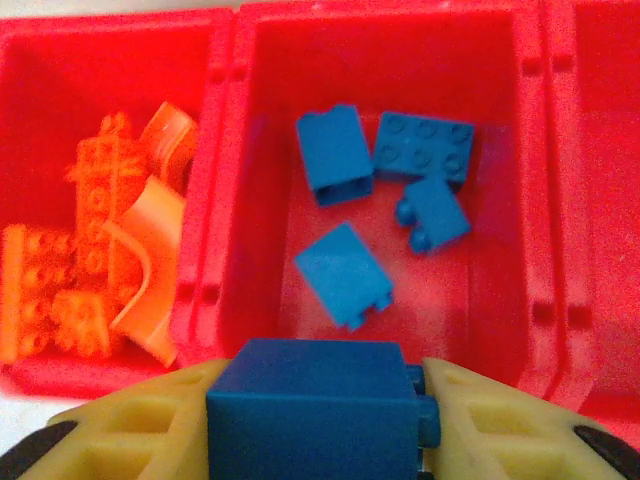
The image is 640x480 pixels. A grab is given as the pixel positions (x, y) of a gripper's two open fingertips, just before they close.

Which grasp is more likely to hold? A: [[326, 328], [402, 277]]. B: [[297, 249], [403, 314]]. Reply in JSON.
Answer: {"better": "A", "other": "blocked"}

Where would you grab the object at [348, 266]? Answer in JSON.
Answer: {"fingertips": [[348, 214], [365, 352]]}

